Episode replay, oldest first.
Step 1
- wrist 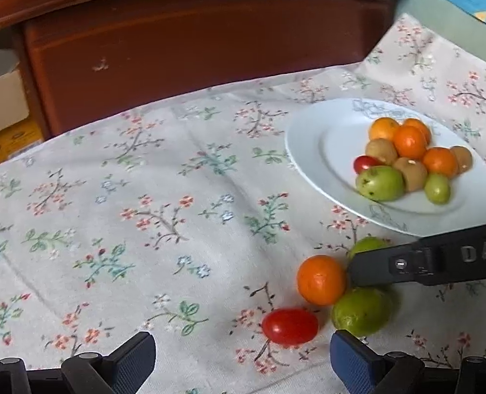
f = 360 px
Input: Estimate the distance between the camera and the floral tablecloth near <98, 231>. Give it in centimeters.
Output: About 25.0 cm.
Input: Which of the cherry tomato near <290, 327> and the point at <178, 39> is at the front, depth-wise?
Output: The cherry tomato near <290, 327>.
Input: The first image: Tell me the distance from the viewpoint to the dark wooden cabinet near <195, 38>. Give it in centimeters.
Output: About 34.2 cm.
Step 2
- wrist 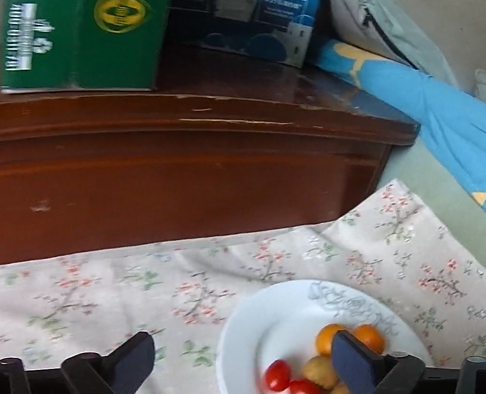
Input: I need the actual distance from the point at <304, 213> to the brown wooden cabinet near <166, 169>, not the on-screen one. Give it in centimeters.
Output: About 18.2 cm.
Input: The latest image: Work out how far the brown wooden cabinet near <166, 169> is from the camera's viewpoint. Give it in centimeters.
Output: About 30.6 cm.
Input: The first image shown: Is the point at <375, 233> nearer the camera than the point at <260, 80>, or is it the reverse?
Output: The point at <375, 233>.
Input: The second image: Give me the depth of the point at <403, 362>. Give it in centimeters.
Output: About 9.1 cm.
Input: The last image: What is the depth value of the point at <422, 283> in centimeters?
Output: About 36.9 cm.
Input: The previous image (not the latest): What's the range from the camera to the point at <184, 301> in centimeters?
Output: About 20.8 cm.
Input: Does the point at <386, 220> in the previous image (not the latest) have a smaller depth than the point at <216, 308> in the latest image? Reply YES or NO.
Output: YES.
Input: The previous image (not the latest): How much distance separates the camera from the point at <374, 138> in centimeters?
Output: About 31.5 cm.
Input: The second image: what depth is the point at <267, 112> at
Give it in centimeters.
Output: About 29.8 cm.
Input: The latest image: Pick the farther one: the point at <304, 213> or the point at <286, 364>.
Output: The point at <304, 213>.
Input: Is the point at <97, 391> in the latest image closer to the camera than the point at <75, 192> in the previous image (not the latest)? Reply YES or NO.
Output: YES.
